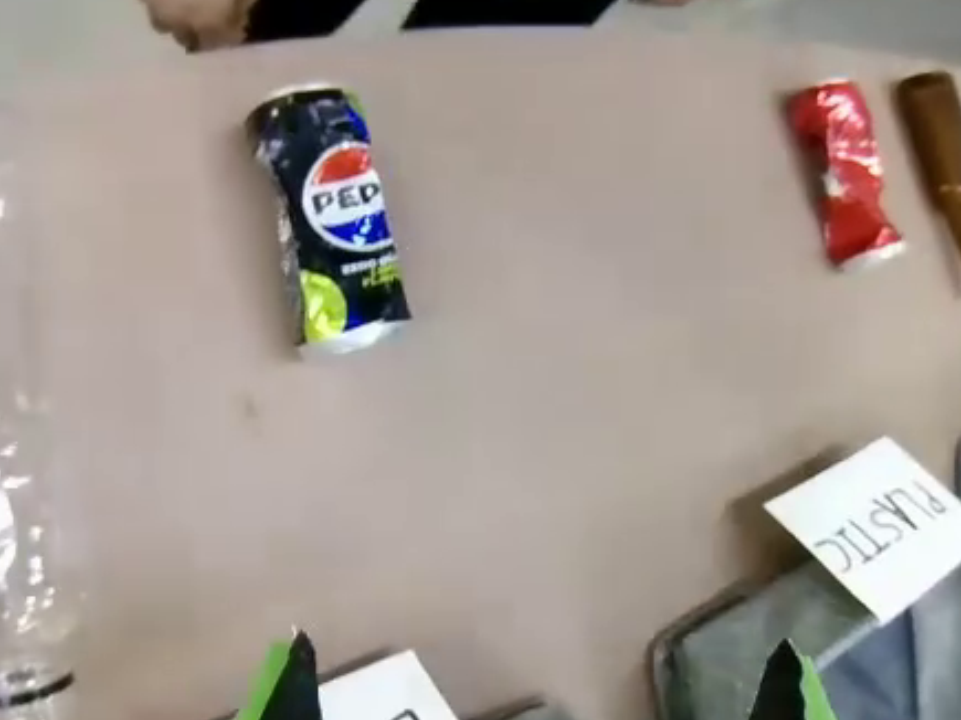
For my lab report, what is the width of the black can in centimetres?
The estimated width of the black can is 4.5 centimeters.
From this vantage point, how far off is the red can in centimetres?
In this image, the depth of the red can is roughly 47.1 centimeters.
